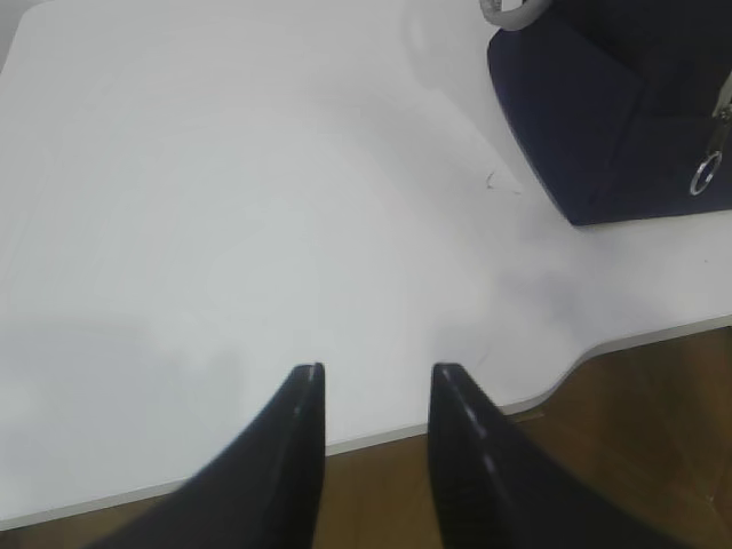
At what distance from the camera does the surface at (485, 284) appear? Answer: Its depth is about 0.385m.
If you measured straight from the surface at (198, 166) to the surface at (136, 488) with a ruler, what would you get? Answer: roughly 0.263m
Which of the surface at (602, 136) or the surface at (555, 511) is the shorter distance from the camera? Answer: Should be the surface at (555, 511).
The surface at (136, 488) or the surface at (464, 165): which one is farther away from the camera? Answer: The surface at (464, 165) is the farther one.
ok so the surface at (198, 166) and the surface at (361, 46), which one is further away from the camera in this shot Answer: The surface at (361, 46).
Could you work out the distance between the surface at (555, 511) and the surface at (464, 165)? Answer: It's about 0.406m.
